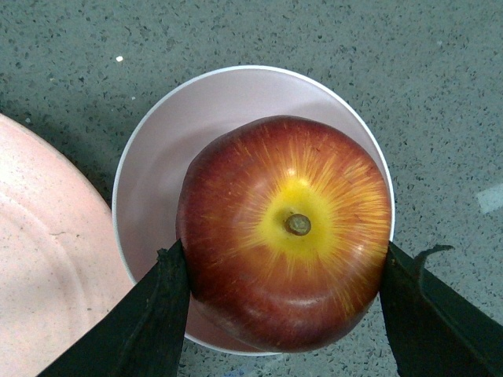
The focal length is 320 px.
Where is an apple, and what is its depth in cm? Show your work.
Location: (284, 214)
Endpoints: (258, 348), (304, 119)
Apparent size = √((304 − 258)² + (348 − 119)²) = 234 px
Real size ≈ 7.0 cm
Depth = focal length × real size / apparent size = 320 × 7.0 / 234 = 9.6 cm
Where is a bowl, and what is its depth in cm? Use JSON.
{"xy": [238, 89], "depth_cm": 13.9}
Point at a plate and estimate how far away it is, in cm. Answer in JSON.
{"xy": [64, 275], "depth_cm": 13.9}
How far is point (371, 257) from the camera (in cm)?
8.9
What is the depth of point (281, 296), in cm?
8.3
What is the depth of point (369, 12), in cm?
20.9
